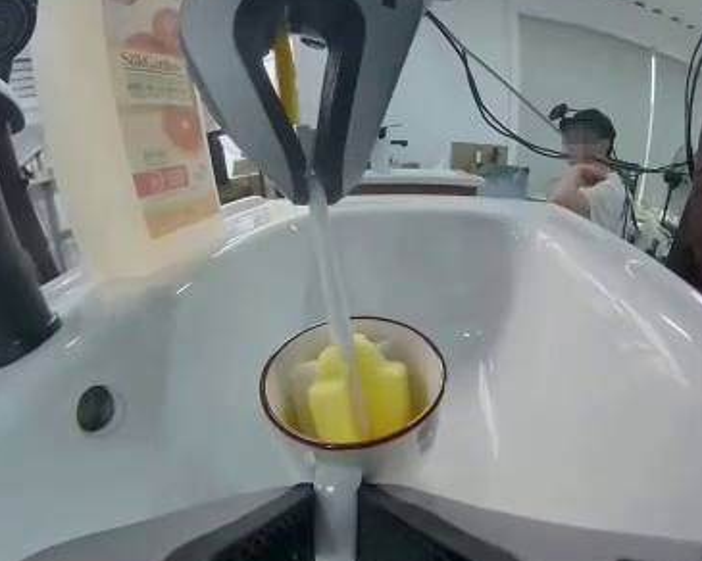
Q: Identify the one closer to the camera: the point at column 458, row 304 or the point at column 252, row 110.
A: point at column 252, row 110
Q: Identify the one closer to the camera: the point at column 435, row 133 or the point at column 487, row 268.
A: point at column 487, row 268
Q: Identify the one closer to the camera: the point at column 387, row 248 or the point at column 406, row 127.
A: point at column 387, row 248
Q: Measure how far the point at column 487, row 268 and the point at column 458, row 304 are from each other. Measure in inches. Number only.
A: 1.8
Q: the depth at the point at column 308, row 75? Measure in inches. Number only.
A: 120.4
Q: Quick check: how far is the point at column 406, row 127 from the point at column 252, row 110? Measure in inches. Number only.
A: 143.9
